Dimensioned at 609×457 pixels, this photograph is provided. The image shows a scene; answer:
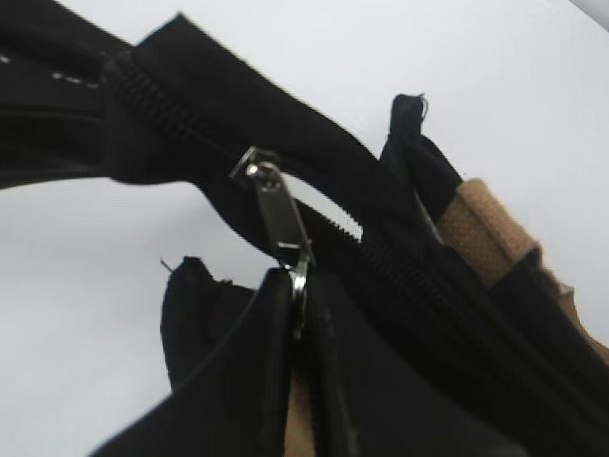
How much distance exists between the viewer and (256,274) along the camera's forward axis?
320 mm

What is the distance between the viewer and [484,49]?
1.269 ft

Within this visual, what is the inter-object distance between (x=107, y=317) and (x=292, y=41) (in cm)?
25.9

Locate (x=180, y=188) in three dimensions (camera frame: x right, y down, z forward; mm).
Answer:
(-89, -29, 354)

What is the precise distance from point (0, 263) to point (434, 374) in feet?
1.068

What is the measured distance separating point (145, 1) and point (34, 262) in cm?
25.7

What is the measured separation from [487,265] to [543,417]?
0.042m

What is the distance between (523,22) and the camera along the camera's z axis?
395mm

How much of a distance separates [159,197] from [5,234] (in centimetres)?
11.1

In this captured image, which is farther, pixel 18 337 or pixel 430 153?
pixel 18 337

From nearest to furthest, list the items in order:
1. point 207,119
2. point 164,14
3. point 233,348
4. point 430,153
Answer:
point 233,348, point 207,119, point 430,153, point 164,14

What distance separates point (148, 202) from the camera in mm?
351

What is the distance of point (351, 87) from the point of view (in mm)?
382

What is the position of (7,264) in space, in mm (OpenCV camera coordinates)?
(-204, 25, 342)

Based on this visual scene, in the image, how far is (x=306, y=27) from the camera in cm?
41.3

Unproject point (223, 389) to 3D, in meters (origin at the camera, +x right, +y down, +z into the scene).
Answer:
(-0.012, 0.023, 0.072)

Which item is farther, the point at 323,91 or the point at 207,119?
the point at 323,91

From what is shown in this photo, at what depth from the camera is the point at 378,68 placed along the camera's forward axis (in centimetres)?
38.7

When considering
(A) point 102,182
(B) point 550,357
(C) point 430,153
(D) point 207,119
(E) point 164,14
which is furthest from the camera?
(E) point 164,14

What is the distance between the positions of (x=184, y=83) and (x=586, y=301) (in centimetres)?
28.7

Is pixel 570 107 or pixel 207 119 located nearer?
pixel 207 119

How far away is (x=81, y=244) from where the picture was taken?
34.3 centimetres

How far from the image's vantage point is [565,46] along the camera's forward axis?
38.1 cm
